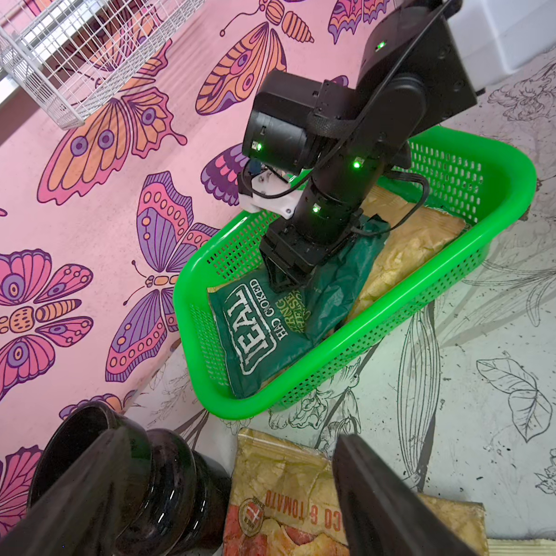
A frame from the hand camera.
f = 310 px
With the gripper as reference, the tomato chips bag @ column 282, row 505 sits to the right.
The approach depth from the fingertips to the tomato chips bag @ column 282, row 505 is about 108 millimetres.
